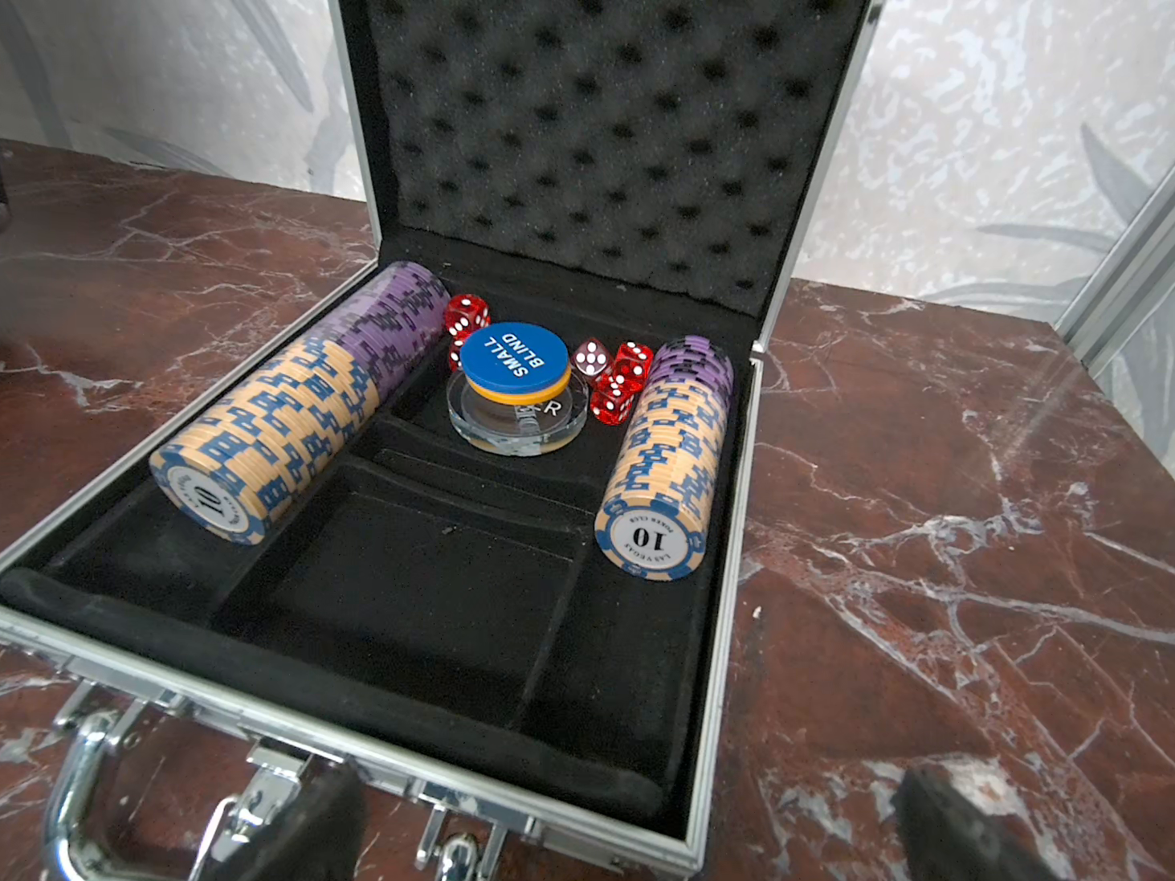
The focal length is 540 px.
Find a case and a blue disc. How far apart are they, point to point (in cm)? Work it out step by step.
Case: at (596, 148), depth ≈ 23.9 cm
Blue disc: at (516, 359), depth ≈ 24.6 cm
Gap in the image plane ≈ 9.3 cm
Depth gap = 24.6 − 23.9 = 0.7 cm
Distance = √(gap in the image plane² + depth gap²) = √(9.3² + 0.7²) = 9.3 cm
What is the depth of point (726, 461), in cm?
22.1
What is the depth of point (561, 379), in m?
0.243
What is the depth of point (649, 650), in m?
0.186
